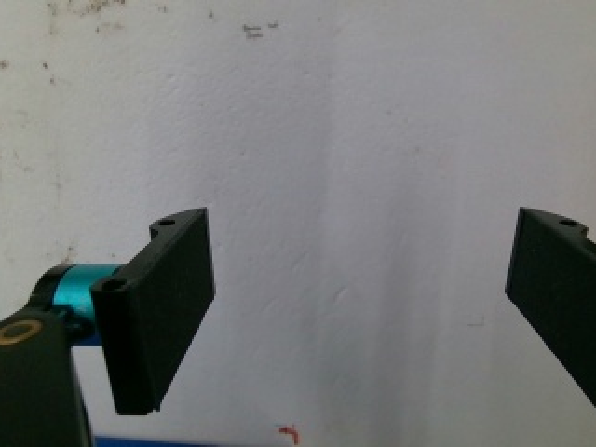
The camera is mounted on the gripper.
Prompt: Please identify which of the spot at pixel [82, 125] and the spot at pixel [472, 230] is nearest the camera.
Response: It's the spot at pixel [472, 230].

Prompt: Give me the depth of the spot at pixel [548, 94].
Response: I'd say 16.3 centimeters.

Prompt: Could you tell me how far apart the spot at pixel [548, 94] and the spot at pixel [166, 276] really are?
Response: Estimated: 16.8 centimeters.

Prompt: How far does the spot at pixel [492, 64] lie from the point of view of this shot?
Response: 16.6 centimeters, roughly.

